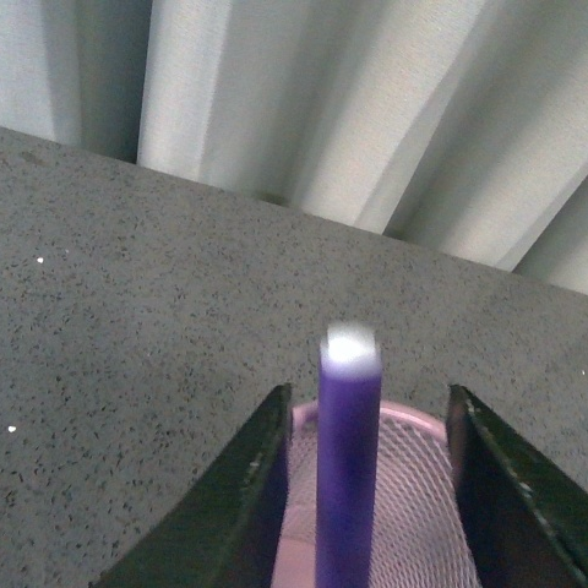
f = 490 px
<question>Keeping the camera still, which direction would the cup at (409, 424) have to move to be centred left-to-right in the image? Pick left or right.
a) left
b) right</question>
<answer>a) left</answer>
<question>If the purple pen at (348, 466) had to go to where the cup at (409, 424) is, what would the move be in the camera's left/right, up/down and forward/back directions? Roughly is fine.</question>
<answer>right 18 mm, up 4 mm, forward 22 mm</answer>
